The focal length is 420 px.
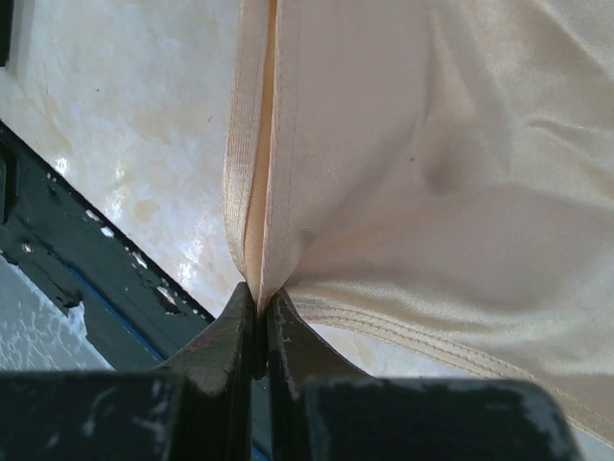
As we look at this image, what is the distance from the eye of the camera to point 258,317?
0.11 metres

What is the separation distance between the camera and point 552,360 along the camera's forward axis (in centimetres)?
17.0

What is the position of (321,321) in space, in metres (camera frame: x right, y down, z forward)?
(0.007, 0.043, 0.198)

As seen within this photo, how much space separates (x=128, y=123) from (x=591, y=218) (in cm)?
22.5

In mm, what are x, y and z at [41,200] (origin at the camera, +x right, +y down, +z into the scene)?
(-200, -23, 296)

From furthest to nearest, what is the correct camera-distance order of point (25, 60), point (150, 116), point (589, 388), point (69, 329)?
point (69, 329), point (25, 60), point (150, 116), point (589, 388)

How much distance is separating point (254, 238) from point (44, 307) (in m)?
0.29

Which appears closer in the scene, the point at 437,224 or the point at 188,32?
the point at 437,224

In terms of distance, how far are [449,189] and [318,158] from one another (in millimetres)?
52

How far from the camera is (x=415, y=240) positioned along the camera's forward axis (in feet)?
0.58

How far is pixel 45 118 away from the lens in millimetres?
265

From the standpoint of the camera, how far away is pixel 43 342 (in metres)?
0.37

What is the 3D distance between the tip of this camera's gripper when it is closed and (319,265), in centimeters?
4.1

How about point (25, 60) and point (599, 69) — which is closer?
point (599, 69)

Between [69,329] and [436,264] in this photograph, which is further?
[69,329]

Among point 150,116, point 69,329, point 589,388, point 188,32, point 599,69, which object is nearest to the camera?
point 599,69

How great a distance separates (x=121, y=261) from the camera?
27.8cm

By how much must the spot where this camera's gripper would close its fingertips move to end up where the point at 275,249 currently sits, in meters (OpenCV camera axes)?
(0.004, -0.014, 0.010)

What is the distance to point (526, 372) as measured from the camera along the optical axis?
0.18m

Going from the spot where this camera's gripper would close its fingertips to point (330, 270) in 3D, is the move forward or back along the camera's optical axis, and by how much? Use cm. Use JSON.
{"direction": "forward", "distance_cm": 3.7}

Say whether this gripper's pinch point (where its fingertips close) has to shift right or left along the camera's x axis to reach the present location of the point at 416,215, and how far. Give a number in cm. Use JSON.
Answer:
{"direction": "right", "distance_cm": 6.0}

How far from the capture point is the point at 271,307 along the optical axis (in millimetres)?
115

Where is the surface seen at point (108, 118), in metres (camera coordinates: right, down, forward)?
(-0.118, -0.066, 0.237)

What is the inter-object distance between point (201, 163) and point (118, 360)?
0.19 metres

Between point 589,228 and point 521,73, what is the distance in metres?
0.06

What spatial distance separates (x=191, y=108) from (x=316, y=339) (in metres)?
0.15

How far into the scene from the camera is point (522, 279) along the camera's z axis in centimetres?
16.5
